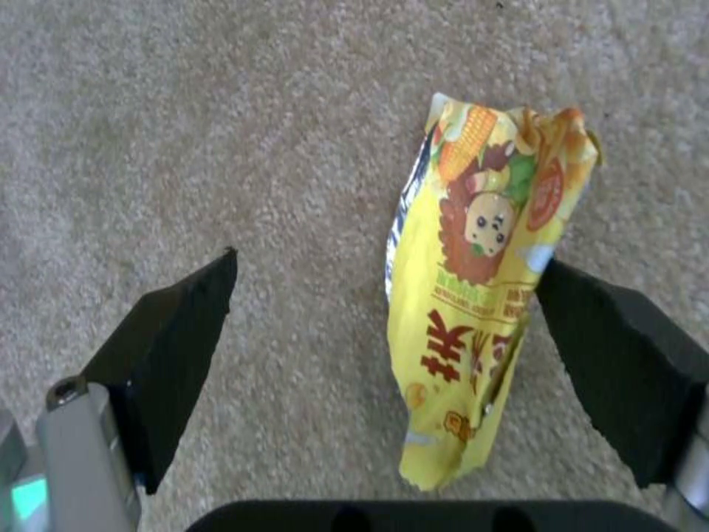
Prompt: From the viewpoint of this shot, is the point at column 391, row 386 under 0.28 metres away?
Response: Yep

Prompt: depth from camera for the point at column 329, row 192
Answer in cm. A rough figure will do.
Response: Maybe 18 centimetres.

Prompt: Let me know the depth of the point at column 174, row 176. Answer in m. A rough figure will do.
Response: Close to 0.20 metres.

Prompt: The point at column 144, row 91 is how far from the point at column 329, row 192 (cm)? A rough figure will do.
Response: Somewhere around 13 centimetres.

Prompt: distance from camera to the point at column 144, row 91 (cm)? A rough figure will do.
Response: The depth is 22 centimetres.

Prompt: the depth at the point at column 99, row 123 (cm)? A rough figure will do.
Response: 23 centimetres.

